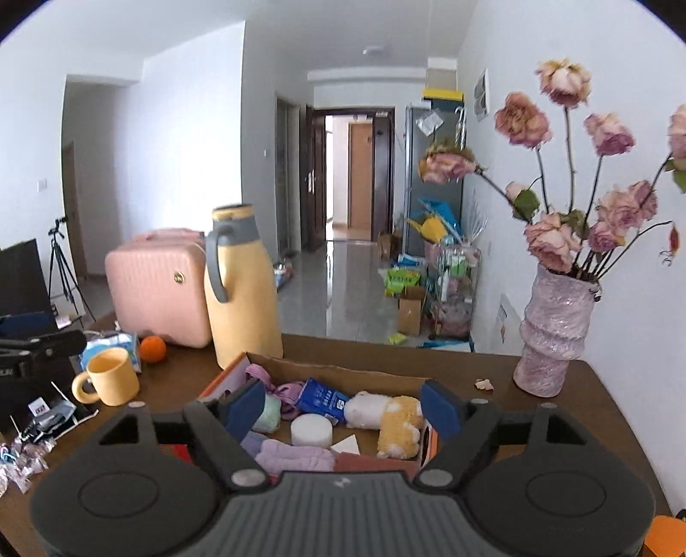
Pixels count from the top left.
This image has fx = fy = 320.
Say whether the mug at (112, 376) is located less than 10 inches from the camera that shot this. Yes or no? no
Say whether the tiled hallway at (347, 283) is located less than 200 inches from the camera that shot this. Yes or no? yes
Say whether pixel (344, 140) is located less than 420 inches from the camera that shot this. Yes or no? yes
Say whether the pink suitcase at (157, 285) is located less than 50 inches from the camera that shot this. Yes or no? yes
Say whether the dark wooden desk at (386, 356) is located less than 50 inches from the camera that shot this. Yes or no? yes
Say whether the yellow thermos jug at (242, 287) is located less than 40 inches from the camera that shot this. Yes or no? yes
